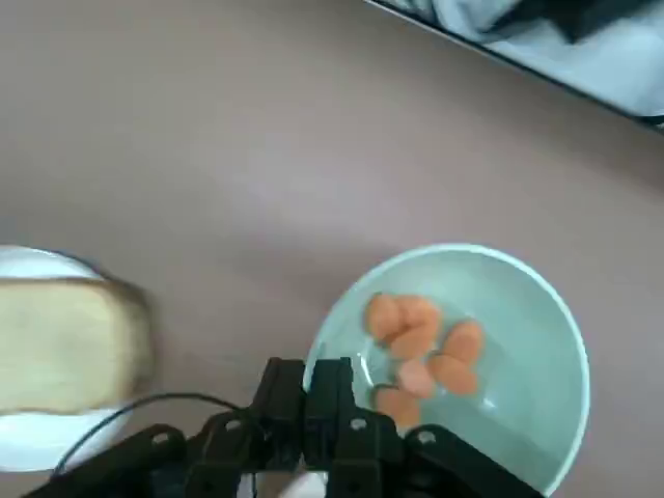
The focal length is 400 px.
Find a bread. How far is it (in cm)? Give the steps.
Position in the image: (75, 350)
Edge pixels: (75, 279), (75, 413)
Size in pixels = 413 - 279 = 134 px
Actual size ≈ 10.7 cm
Distance = focal length * actual size / size in pixels = 400 * 10.7 / 134 = 31.9 cm
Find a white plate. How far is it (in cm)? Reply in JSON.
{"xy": [35, 440], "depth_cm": 33.8}
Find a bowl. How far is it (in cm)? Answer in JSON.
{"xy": [524, 417], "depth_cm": 16.4}
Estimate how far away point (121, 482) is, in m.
0.09
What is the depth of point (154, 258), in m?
0.34
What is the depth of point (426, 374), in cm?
18.4
